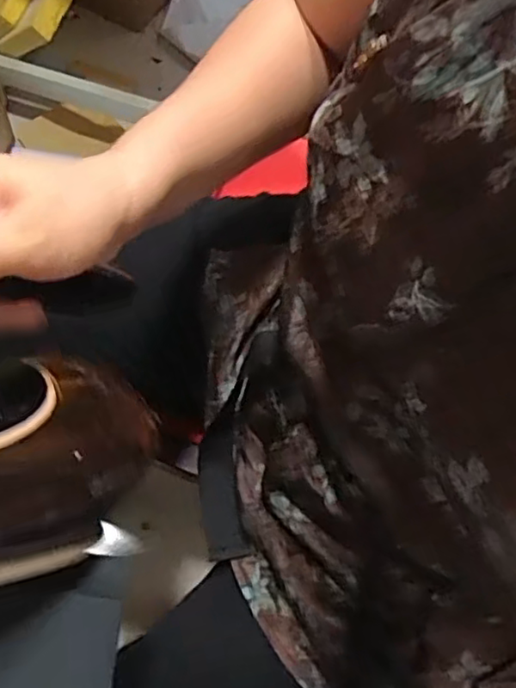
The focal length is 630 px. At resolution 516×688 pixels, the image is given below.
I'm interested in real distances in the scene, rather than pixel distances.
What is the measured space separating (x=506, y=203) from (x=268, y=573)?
0.365 meters

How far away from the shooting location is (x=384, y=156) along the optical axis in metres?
0.266

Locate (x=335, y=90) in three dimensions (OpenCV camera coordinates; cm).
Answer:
(3.7, -12.6, 31.1)

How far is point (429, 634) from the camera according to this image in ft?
1.551

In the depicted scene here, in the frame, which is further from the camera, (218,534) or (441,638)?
(218,534)

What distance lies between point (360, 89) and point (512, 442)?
0.145 meters

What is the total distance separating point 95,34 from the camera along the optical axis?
1.294 m

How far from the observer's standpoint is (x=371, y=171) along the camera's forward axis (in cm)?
27.4

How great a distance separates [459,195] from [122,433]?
0.636 feet

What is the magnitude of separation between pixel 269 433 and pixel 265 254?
143 millimetres

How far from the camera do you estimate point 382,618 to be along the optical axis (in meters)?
0.473

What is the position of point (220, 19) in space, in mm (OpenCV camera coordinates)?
(-88, -747, 1390)

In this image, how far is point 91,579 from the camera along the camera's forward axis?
1.027ft

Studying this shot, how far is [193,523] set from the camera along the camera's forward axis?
798mm

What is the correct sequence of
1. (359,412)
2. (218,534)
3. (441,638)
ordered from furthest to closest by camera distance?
(218,534)
(441,638)
(359,412)

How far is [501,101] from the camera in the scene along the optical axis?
0.221 meters

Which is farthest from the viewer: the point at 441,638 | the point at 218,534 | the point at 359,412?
the point at 218,534

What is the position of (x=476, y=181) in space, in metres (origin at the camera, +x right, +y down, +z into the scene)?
(0.076, -0.060, 0.238)

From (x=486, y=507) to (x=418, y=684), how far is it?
262mm

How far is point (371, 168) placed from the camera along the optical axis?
10.76 inches

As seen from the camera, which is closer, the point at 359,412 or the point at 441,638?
the point at 359,412

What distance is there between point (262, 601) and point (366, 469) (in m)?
0.170

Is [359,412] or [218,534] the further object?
[218,534]
